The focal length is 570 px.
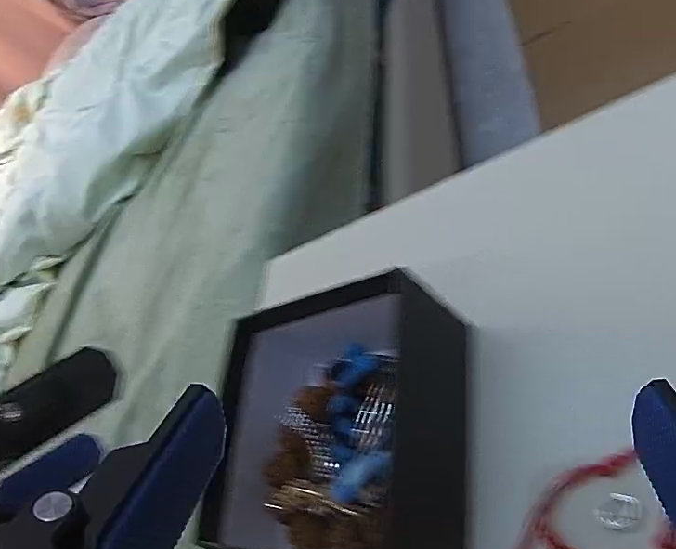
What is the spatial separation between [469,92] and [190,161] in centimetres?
69.1

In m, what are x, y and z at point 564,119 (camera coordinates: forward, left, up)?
(0.897, -0.382, 0.265)

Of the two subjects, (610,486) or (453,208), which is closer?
(610,486)

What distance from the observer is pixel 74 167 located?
28.84 inches

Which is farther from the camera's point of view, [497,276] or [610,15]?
[610,15]

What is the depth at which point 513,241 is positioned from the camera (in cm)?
27.0

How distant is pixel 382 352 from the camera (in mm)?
280

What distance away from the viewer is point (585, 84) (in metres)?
0.897

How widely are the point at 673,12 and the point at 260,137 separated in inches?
31.56

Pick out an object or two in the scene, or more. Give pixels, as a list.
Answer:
- red bracelet [595, 526]

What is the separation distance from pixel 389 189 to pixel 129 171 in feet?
1.155

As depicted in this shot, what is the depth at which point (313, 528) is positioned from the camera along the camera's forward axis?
22.7 centimetres

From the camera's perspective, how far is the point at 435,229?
0.310 meters

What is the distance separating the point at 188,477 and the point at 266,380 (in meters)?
0.189

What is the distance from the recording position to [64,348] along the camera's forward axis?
24.68 inches

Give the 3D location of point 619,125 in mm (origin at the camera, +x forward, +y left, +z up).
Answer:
(255, -140, 74)

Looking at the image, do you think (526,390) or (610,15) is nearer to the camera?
(526,390)

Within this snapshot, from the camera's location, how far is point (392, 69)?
804mm
